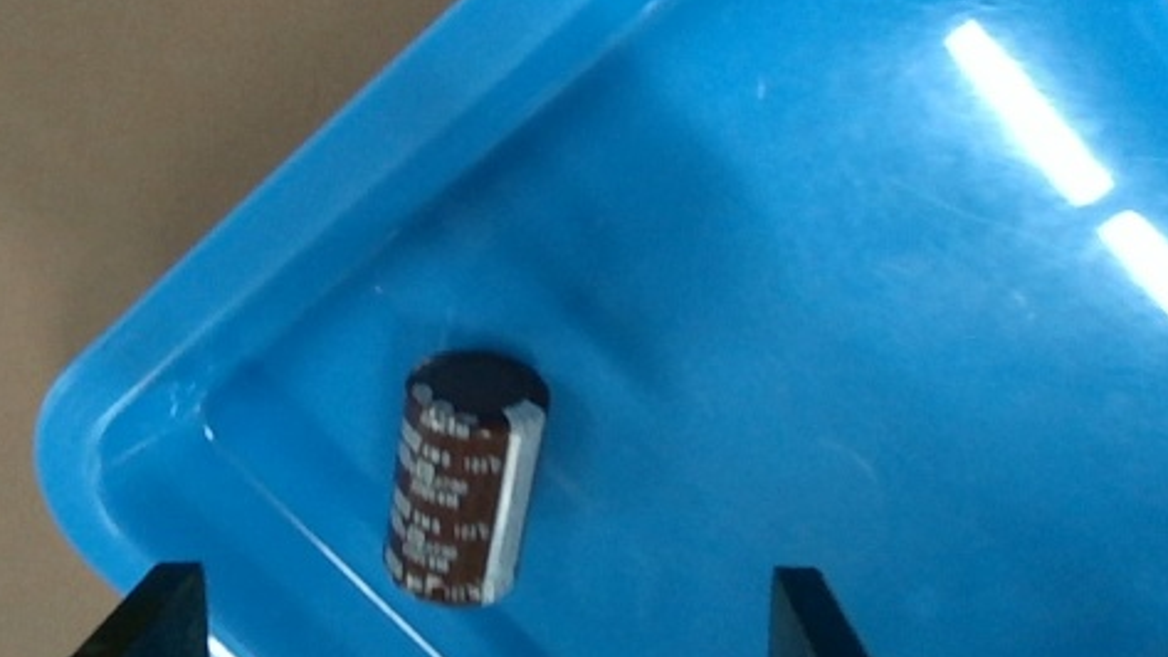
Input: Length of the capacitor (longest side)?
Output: 2.1 inches
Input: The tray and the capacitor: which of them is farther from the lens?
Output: The capacitor
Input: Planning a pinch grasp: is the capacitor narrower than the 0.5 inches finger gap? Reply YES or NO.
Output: NO
